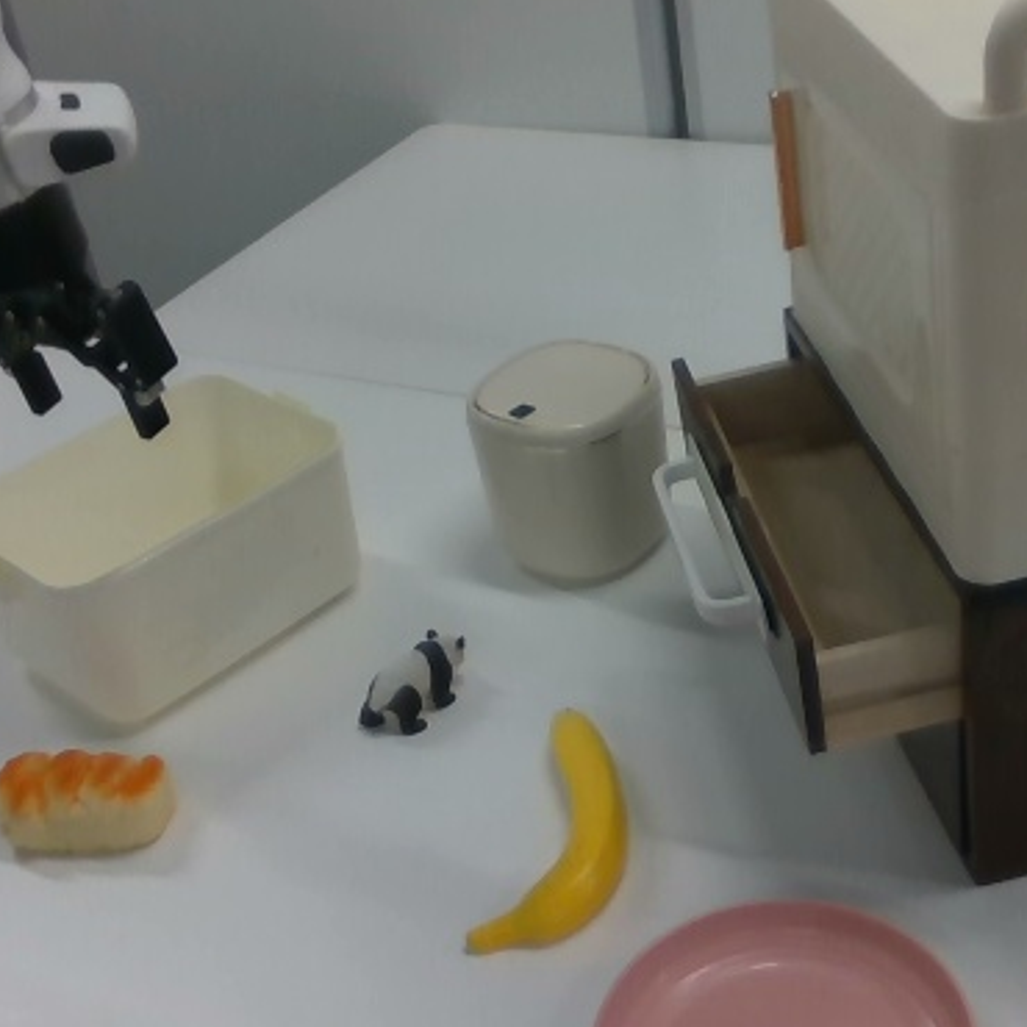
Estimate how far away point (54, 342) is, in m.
1.009
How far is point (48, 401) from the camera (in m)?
1.077
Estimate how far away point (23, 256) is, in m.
0.945
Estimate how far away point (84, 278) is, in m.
0.978
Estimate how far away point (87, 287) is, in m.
0.983
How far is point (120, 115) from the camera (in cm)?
93.3
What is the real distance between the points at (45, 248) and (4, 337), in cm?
9.4
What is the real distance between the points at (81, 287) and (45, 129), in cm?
10.1
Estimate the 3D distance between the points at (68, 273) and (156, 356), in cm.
6.9
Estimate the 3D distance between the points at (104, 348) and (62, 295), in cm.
4.1
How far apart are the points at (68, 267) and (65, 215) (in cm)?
3.0
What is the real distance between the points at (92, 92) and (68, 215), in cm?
7.0
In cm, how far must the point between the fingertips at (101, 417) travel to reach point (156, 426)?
5.6
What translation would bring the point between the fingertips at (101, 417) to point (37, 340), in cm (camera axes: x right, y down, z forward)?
-2.5, -4.4, -4.5
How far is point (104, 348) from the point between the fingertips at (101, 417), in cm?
7.6
